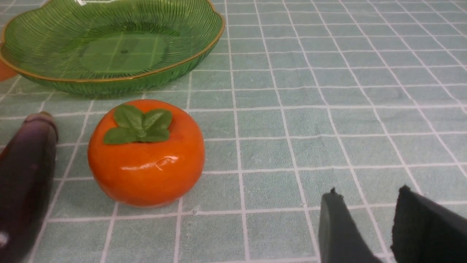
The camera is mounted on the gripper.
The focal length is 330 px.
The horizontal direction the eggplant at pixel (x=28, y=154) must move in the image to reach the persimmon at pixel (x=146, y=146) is right.
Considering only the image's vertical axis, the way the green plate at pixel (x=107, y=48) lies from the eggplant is up.
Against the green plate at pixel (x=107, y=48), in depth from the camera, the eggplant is closer.
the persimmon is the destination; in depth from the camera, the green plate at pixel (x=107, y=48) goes closer
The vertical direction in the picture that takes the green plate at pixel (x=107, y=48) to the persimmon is down.
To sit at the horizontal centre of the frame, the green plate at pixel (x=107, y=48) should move right.
